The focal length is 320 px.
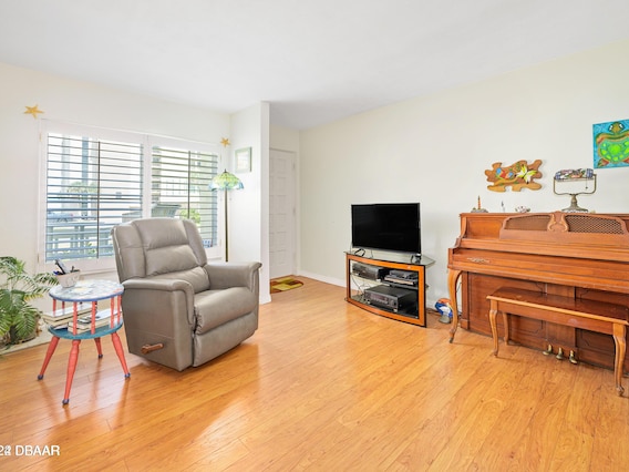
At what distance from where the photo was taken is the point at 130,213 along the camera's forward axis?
144 inches

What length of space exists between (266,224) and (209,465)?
9.11 ft

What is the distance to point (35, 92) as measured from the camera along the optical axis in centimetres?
312

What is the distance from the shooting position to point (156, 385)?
214 centimetres

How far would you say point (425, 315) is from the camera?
3.09 metres

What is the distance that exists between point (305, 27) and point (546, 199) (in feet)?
8.26

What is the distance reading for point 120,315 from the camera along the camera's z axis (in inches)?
89.9

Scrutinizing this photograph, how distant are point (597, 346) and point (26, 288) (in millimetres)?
4820

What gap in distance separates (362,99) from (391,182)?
1.08m

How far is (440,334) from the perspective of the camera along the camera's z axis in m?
2.92

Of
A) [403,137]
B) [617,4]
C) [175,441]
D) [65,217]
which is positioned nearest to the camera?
[175,441]

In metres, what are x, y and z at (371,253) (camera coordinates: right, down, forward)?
(0.75, 0.22, 4.09)

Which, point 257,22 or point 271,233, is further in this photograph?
point 271,233

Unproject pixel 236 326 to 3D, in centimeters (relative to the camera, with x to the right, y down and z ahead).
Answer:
(-62, 72, 256)

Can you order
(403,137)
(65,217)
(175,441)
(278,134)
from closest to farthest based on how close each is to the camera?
(175,441)
(65,217)
(403,137)
(278,134)

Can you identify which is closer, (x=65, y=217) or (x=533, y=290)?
(x=533, y=290)

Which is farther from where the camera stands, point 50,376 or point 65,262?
point 65,262

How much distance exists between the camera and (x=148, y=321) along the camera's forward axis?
2.29 m

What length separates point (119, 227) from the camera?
260cm

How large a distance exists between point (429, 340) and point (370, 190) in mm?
2227

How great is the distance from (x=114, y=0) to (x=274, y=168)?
10.8 feet

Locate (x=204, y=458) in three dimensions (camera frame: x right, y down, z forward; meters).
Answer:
(-0.51, 1.03, 1.49)

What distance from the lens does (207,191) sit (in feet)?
14.0
